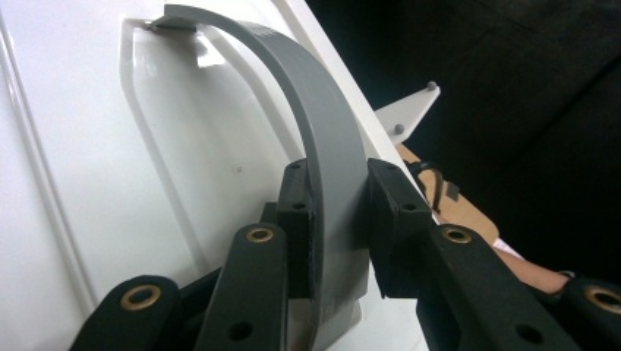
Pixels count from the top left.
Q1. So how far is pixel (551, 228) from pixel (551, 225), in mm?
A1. 10 millimetres.

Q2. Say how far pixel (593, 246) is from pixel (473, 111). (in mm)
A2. 550 millimetres.

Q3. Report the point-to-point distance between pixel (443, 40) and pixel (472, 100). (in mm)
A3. 224 millimetres.

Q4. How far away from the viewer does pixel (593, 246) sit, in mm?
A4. 972 millimetres.

